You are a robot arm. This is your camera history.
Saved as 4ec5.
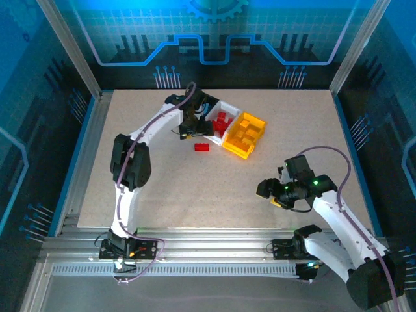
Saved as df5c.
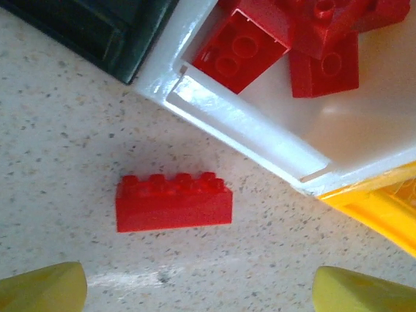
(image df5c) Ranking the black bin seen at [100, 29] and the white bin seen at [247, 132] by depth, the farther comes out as the white bin.
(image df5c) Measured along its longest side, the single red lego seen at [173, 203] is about 6.3 centimetres.
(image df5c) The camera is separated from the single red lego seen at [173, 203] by 15.3 centimetres.
